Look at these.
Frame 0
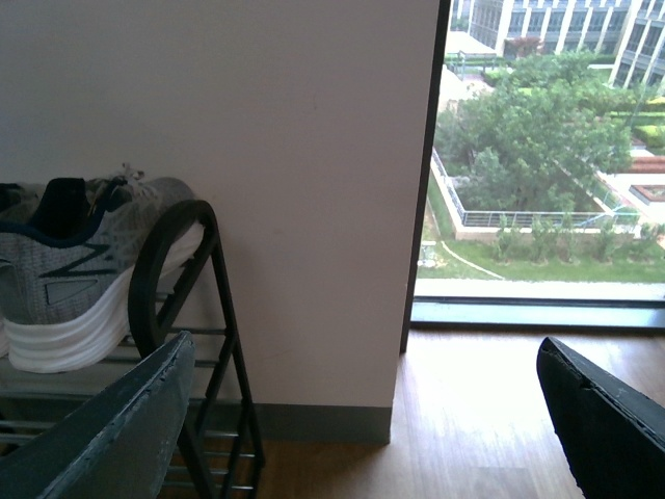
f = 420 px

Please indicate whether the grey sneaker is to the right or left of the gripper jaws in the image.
left
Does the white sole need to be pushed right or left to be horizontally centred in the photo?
right
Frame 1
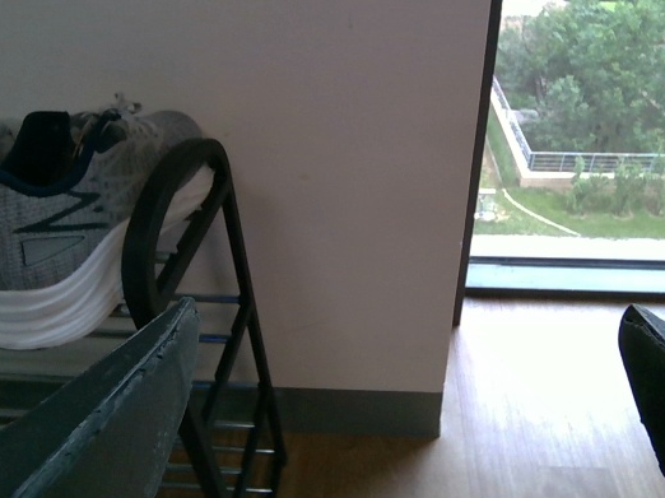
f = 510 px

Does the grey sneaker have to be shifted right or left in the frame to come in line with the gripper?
right
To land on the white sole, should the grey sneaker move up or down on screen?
down
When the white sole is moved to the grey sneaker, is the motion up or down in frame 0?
up
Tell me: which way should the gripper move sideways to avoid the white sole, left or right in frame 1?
right
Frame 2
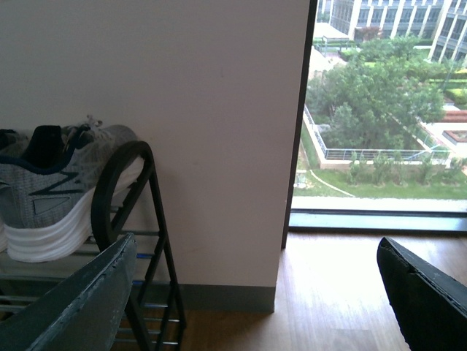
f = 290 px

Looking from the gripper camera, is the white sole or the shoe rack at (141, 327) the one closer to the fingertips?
white sole
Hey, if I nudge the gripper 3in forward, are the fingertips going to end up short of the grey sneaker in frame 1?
Yes.
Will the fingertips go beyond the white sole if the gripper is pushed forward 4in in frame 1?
No.
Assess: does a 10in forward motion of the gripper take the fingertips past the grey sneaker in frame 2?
Yes.
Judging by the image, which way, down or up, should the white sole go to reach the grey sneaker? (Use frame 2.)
up
